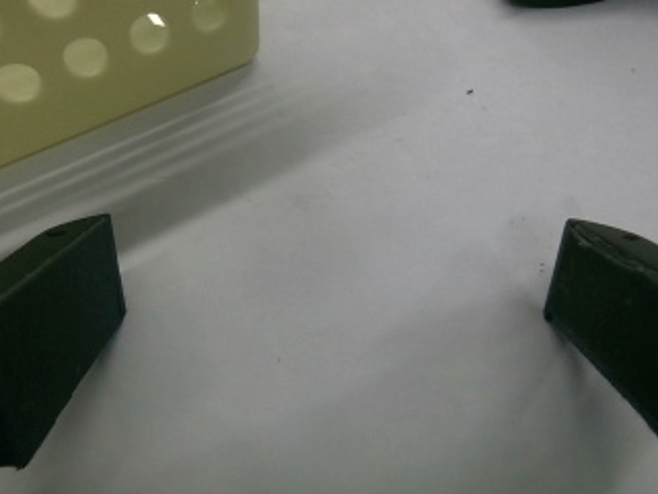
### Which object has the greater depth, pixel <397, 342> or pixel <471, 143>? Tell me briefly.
As for pixel <397, 342> and pixel <471, 143>, the farther away is pixel <471, 143>.

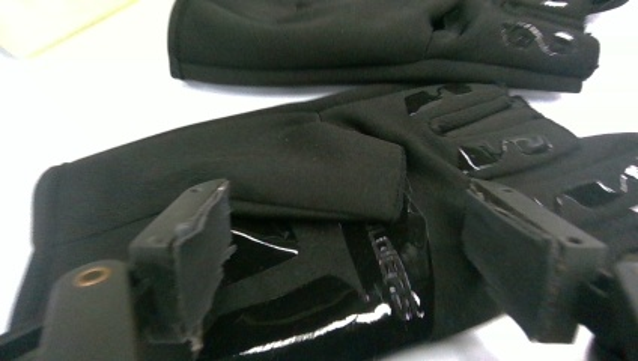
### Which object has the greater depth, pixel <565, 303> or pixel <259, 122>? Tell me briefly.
As for pixel <565, 303> and pixel <259, 122>, the farther away is pixel <259, 122>.

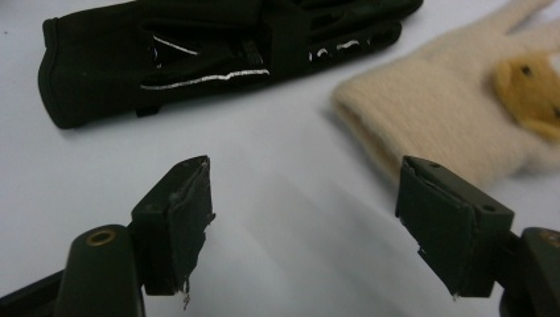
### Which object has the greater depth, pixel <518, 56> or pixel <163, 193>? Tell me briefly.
As for pixel <518, 56> and pixel <163, 193>, the farther away is pixel <518, 56>.

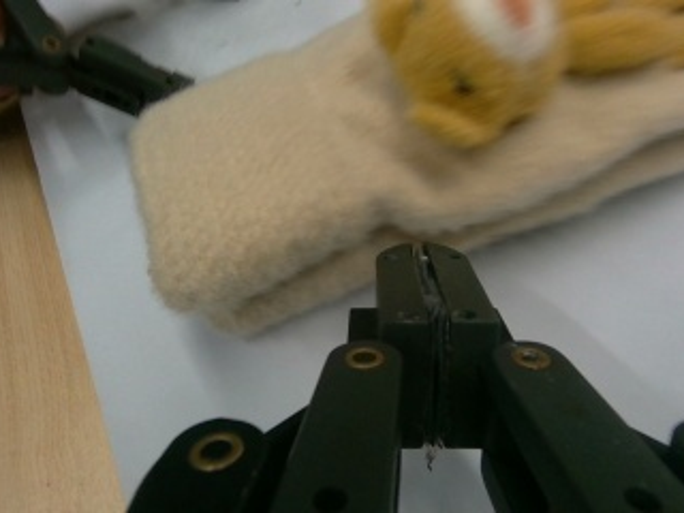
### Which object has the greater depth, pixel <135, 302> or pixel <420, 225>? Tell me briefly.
As for pixel <135, 302> and pixel <420, 225>, the farther away is pixel <135, 302>.

